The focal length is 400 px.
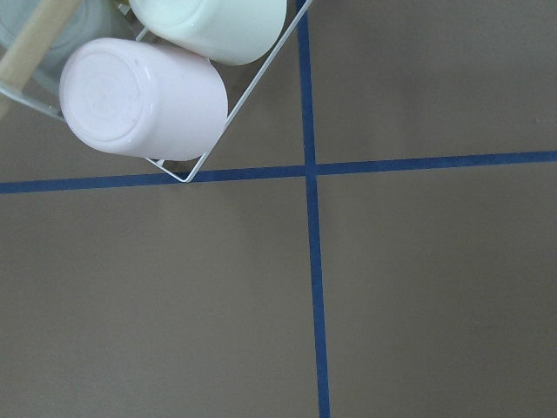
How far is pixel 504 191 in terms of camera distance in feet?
1.21

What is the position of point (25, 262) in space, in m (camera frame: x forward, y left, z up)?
(0.375, 0.235, -0.048)

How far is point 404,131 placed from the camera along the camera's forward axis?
368mm

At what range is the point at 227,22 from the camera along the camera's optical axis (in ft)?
0.73

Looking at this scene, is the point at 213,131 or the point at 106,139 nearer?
the point at 106,139

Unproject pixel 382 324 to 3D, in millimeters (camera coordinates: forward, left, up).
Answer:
(374, -96, -104)

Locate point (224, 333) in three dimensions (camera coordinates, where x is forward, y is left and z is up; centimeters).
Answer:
(37.6, 5.1, -11.3)

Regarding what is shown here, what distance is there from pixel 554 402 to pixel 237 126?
1.284 feet

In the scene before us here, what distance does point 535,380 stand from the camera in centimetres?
37.4

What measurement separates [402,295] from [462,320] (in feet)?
0.20

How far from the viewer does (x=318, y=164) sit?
0.37 metres

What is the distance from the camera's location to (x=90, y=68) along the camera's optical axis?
20.4 centimetres

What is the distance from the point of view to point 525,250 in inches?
14.57

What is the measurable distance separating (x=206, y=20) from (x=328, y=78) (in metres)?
0.17

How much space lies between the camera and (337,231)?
1.219 ft

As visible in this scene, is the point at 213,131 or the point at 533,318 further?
the point at 533,318

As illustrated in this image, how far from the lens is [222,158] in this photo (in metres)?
0.37

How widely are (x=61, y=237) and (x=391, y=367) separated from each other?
328 millimetres

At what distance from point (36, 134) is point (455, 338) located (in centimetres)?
42.9

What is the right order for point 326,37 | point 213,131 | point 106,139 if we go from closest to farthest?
point 106,139 < point 213,131 < point 326,37

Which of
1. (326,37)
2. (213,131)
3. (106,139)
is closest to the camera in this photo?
(106,139)

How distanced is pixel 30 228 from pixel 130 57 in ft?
0.83

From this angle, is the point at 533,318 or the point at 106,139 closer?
the point at 106,139
